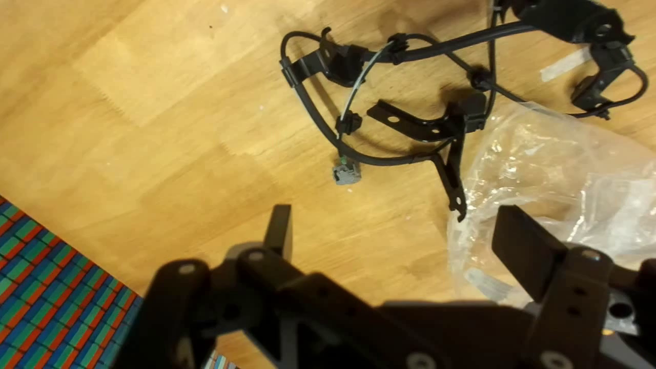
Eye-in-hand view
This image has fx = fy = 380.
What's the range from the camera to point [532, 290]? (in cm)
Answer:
13.3 cm.
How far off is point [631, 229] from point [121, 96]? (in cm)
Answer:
49.2 cm.
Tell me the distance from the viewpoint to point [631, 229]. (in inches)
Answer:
13.6 in.
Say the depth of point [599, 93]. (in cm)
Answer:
31.2 cm.
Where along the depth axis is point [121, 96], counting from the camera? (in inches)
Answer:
14.2 in.
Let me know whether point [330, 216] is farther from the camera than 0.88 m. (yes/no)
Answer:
No.
